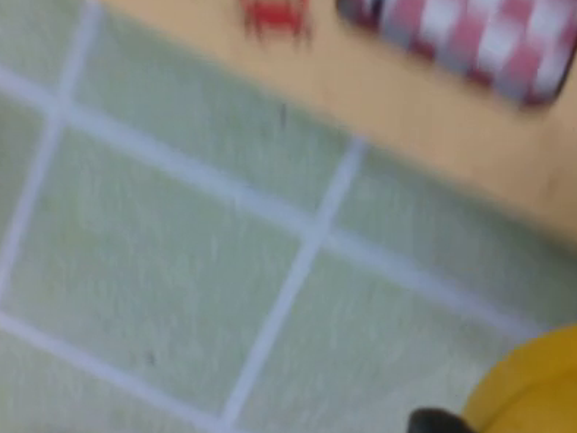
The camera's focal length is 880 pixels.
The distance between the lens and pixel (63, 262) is 15 cm.
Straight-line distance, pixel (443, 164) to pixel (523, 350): 3 cm.
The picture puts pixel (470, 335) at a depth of 15 cm.
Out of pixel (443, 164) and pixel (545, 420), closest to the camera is pixel (545, 420).
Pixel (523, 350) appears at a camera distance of 13 cm.
